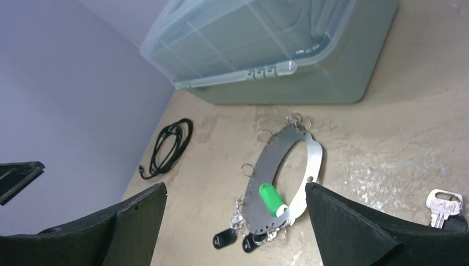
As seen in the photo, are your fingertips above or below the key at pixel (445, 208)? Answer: above
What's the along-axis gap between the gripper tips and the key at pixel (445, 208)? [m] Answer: 0.01
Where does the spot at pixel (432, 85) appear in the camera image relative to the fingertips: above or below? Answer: above
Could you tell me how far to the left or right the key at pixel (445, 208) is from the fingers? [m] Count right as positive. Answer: 0.18
